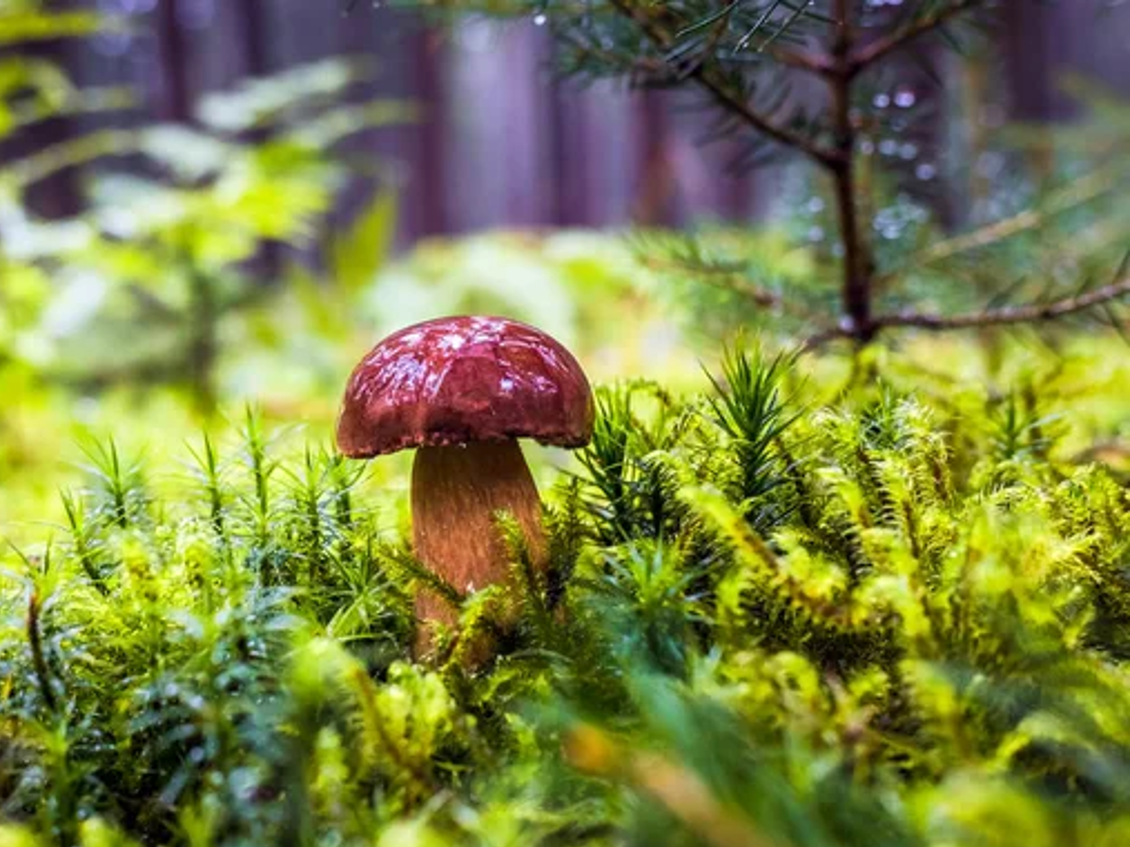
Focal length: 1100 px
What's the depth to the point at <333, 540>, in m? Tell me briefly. Close to 0.305 m.
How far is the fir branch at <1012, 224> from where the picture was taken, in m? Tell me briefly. 0.419 m, roughly.
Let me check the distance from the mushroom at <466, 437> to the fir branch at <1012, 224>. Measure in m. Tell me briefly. Somewhere around 0.265 m.
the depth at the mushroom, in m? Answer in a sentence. Its depth is about 0.277 m.
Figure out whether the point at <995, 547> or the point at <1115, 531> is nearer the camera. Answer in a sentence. That's the point at <995, 547>.
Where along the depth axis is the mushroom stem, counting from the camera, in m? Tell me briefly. About 0.298 m.
